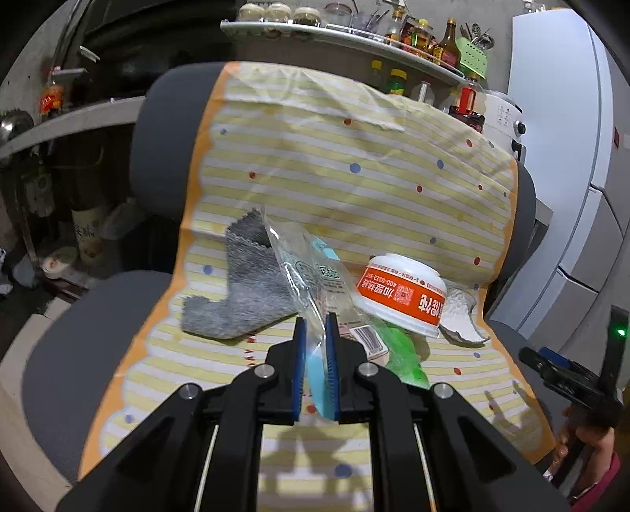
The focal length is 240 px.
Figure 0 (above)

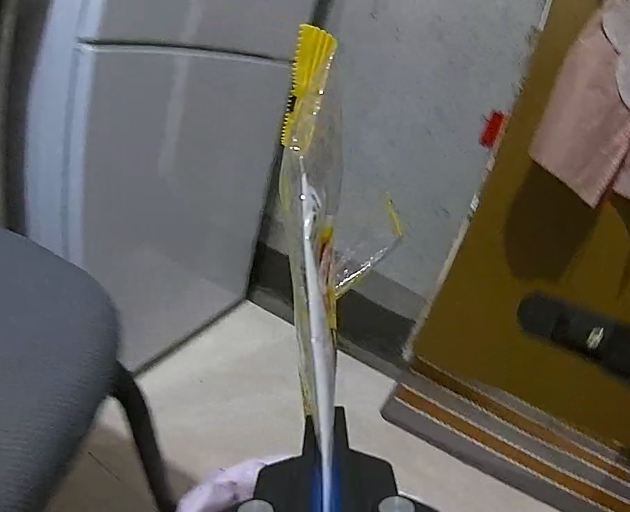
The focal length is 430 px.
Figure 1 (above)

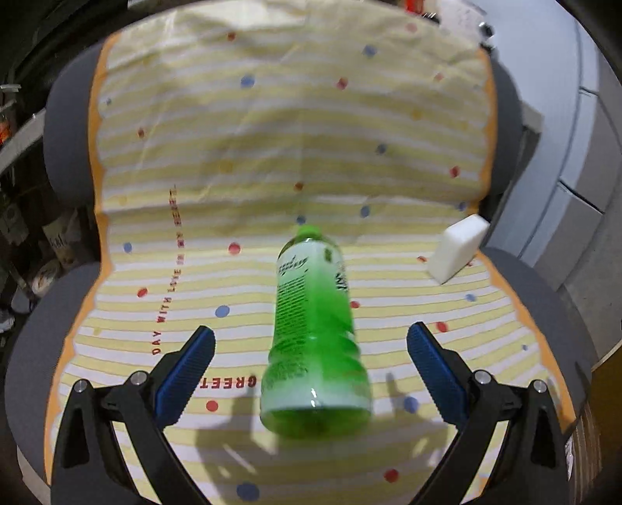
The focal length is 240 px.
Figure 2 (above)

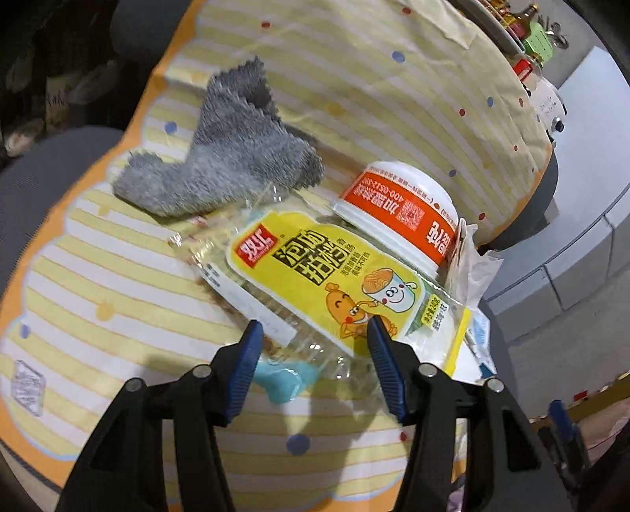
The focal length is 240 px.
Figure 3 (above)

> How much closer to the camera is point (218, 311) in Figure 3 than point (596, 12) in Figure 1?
324 mm
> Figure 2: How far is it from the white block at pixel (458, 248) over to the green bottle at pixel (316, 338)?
200 mm
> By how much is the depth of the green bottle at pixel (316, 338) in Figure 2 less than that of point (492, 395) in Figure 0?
109 mm
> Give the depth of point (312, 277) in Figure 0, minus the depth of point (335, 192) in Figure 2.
-95 mm
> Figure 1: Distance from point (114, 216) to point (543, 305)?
575 mm
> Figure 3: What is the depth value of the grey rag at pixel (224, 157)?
210 mm
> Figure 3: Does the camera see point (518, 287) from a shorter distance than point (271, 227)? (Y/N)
N
